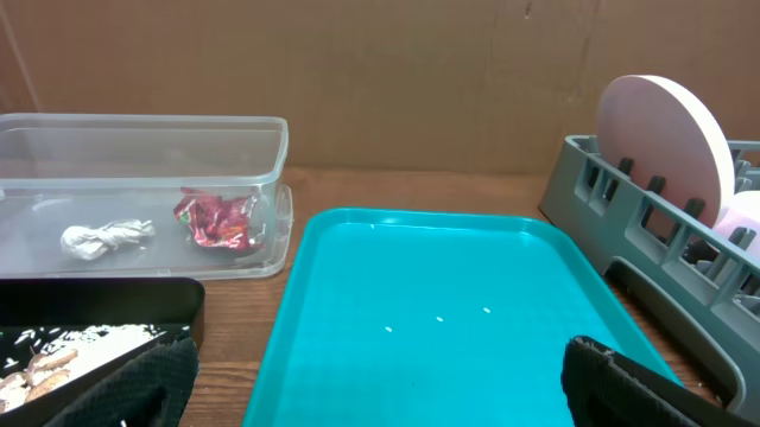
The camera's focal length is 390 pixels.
**Still short of the grey rack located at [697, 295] after the jaws advance 30 cm straight ahead?**
no

**What's the distance from my viewpoint to the black tray located at [49, 303] (cm)?**
29.6 cm

**How much farther forward along the approach axis is the teal serving tray located at [439, 301] than the fingertips (cm)?**
21.2 cm

**Whether the teal serving tray located at [439, 301] is to the gripper's right.**
yes

